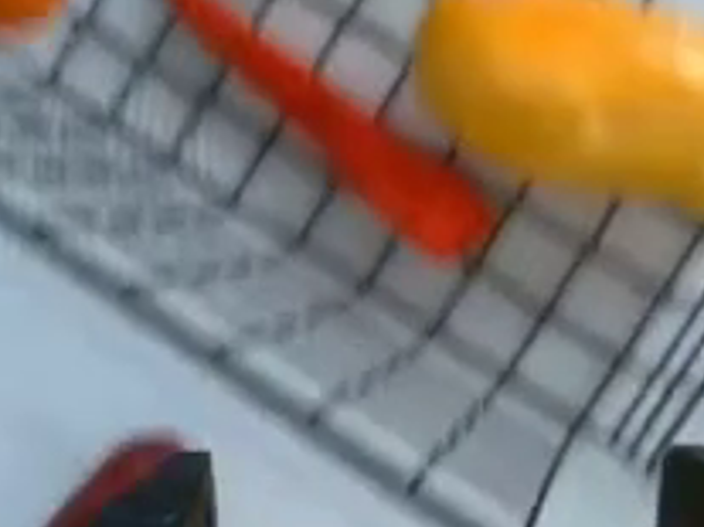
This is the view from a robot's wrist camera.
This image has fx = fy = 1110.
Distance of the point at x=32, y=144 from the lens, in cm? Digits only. 42.3
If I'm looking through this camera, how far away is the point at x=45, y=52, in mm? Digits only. 426
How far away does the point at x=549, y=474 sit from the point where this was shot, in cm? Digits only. 37.5
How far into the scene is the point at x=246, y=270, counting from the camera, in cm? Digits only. 40.0
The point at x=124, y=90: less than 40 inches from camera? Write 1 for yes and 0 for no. 1
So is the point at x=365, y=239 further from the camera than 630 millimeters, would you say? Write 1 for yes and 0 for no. 0
